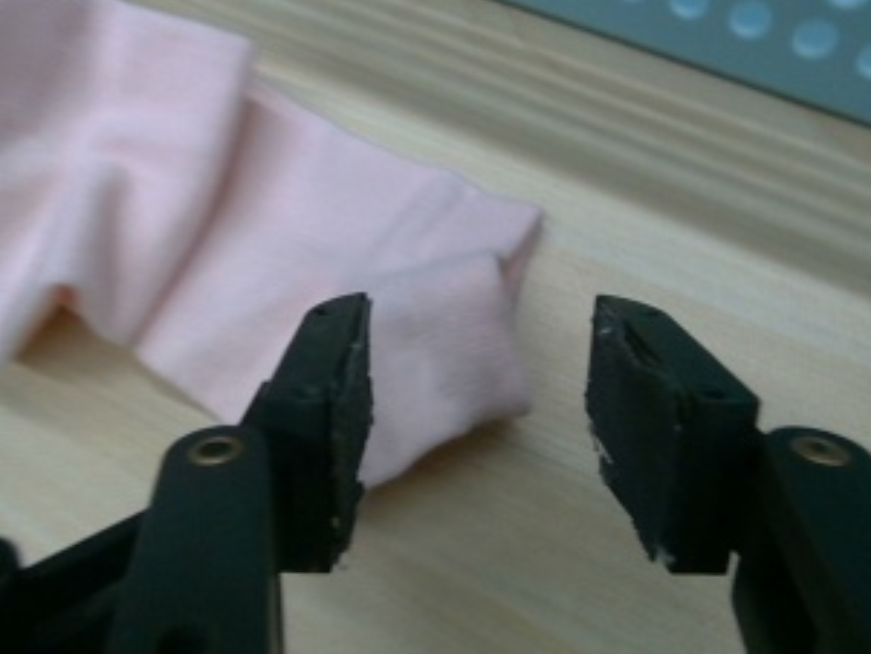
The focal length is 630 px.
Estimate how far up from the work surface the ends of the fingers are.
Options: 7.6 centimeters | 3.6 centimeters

3.6 centimeters

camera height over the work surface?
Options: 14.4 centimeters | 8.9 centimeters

14.4 centimeters

